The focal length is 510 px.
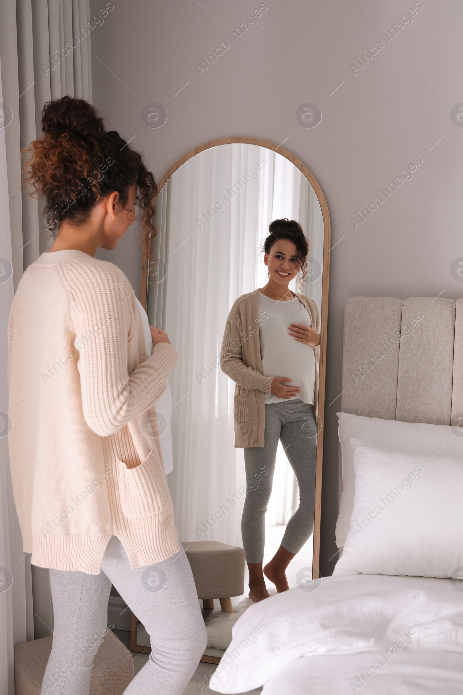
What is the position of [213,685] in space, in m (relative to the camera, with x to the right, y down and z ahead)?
(-0.04, 0.77, 1.16)

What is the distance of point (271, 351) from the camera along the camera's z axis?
1882 millimetres

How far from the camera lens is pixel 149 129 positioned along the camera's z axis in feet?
6.96

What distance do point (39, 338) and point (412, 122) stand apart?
1.53 m

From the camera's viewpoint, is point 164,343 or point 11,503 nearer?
point 164,343

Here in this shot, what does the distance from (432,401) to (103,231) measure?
1.23 meters

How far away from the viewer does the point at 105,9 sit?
2137mm

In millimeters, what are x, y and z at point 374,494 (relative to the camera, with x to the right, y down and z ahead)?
(422, 432, 1502)

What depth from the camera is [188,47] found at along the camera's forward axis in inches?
81.0

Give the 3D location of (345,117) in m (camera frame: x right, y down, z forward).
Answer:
(0.43, -0.86, 1.91)

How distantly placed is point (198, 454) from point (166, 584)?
0.89m

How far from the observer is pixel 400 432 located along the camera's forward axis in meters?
1.66

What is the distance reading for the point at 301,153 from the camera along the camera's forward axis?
1959mm

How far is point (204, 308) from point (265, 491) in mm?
735

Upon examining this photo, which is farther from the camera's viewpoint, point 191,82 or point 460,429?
point 191,82

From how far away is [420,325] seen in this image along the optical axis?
176 cm

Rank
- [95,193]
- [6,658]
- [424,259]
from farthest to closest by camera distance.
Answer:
1. [424,259]
2. [6,658]
3. [95,193]

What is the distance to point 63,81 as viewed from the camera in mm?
1837

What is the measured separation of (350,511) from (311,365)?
21.0 inches

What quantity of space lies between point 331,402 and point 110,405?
1.13 m

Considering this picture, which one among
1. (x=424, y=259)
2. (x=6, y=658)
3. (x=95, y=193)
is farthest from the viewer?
(x=424, y=259)

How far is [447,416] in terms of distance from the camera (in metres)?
1.74

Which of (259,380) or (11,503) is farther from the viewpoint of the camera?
(259,380)
